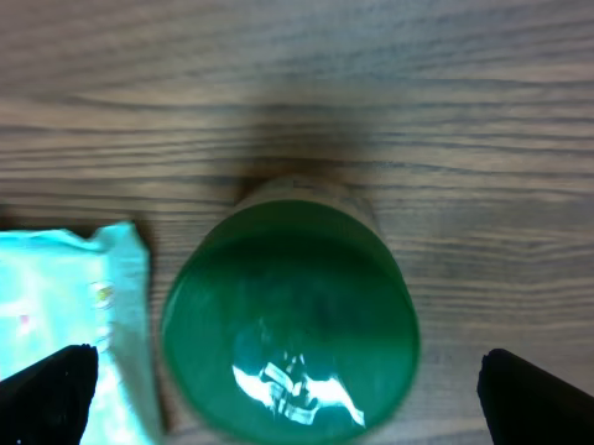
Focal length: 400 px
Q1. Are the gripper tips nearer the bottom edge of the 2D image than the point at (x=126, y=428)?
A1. no

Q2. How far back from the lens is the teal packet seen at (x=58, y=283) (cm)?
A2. 16.5

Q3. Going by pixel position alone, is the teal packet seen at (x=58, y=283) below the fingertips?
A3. no

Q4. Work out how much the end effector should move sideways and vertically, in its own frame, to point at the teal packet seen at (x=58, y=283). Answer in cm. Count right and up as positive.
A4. -9.6, -2.1

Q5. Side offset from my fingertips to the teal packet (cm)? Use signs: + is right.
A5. -9.6

